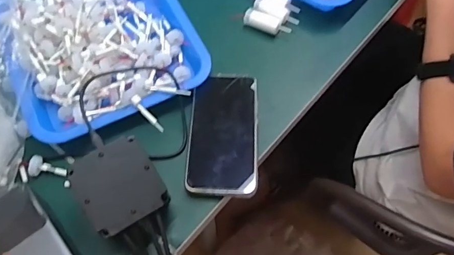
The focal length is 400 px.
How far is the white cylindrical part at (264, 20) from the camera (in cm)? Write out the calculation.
Opposite edges: (244, 14), (290, 32)
Physical size ≈ 6.7 cm
Size in the image = √((290 − 244)² + (32 − 14)²) = 49 px
Depth = focal length × physical size ÷ size in the image = 400 × 6.7 ÷ 49 = 54.7 cm
